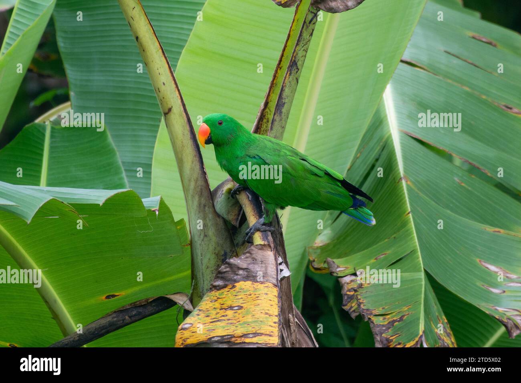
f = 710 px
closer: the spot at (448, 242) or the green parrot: The green parrot
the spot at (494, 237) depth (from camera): 1.39 meters
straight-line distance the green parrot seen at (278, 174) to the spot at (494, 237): 0.49 meters
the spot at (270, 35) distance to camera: 1.37 meters
